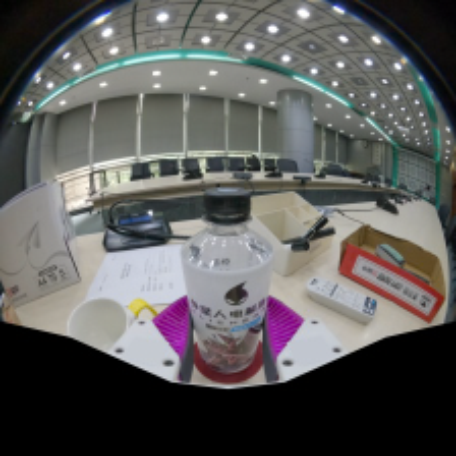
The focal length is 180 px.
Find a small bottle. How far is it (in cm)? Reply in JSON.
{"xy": [226, 267], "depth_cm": 9.2}
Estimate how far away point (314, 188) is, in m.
2.021
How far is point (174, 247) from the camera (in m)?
0.439
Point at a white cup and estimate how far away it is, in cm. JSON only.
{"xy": [98, 324], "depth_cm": 13.7}
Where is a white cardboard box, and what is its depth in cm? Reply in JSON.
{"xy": [277, 216], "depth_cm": 41.3}
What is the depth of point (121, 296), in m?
0.258
